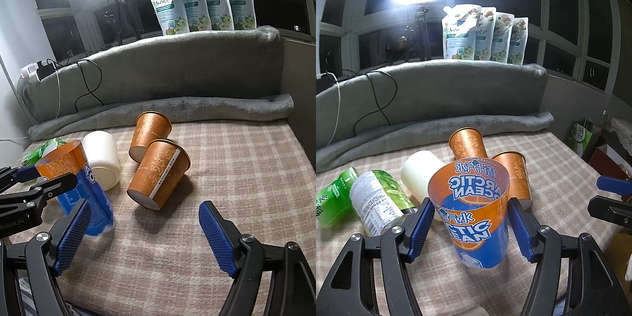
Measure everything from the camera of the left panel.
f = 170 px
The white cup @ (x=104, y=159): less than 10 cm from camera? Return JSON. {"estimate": false}
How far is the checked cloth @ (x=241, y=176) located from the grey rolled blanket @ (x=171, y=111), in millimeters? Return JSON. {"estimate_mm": 222}
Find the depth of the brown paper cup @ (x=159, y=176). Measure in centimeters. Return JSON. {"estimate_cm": 22.2}
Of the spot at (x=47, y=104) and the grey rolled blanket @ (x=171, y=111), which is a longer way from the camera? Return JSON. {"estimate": "spot at (x=47, y=104)"}
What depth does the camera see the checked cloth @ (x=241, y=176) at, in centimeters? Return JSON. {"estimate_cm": 25.5}
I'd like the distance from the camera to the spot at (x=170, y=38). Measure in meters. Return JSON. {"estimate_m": 0.326}
